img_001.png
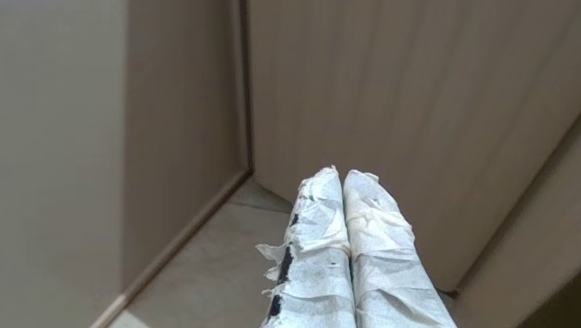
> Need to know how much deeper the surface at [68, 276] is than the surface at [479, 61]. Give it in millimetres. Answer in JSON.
{"result_mm": 180}
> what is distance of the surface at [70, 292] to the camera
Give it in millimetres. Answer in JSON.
{"result_mm": 752}
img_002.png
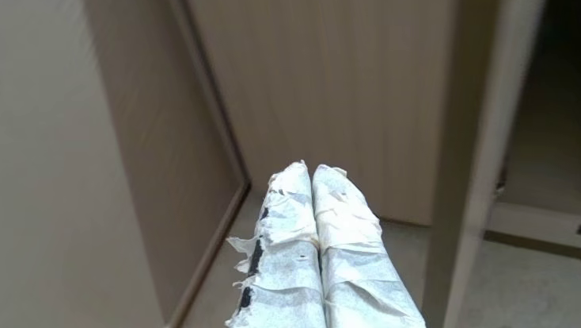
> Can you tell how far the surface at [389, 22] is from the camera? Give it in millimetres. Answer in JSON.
{"result_mm": 639}
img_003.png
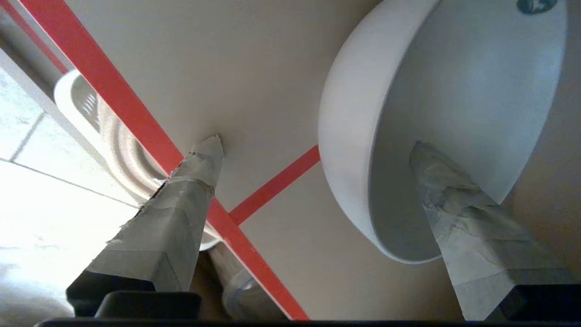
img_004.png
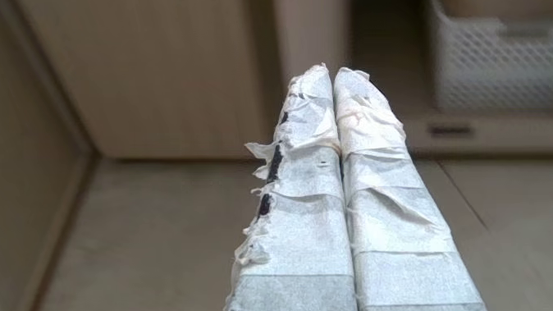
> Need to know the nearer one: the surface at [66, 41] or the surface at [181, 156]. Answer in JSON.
{"result": "surface at [66, 41]"}
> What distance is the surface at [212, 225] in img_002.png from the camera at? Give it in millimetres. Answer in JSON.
{"result_mm": 998}
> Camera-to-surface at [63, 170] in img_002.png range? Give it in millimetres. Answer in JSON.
{"result_mm": 615}
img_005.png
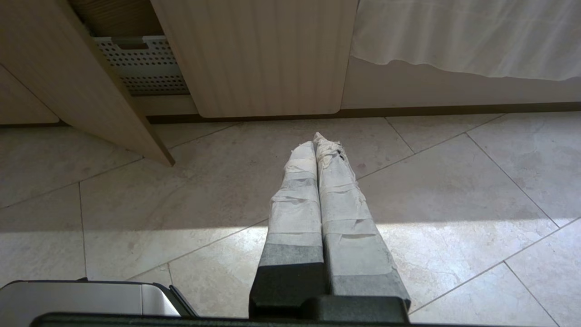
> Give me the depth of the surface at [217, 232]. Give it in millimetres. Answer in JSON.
{"result_mm": 748}
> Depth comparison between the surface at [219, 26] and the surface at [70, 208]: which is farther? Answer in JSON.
{"result": "surface at [70, 208]"}
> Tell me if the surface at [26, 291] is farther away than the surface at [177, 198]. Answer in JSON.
{"result": false}
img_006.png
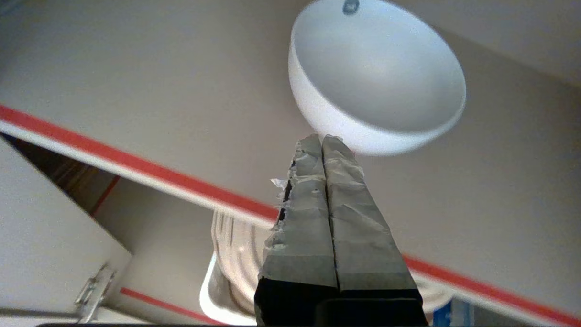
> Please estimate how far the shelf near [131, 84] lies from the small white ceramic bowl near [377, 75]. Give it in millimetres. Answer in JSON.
{"result_mm": 177}
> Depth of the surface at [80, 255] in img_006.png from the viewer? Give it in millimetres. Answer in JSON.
{"result_mm": 360}
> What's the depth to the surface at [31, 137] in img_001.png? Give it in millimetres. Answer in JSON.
{"result_mm": 563}
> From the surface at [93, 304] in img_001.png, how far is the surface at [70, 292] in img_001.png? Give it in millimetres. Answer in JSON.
{"result_mm": 79}
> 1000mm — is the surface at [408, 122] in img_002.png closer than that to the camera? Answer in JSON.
{"result": true}
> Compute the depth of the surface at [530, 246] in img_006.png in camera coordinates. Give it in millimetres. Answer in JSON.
{"result_mm": 231}
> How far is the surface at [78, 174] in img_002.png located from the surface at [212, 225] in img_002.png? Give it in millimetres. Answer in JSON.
{"result_mm": 390}
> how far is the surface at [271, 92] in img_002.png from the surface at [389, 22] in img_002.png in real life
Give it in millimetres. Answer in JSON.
{"result_mm": 228}
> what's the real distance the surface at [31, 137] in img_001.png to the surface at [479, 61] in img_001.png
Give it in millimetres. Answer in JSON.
{"result_mm": 476}
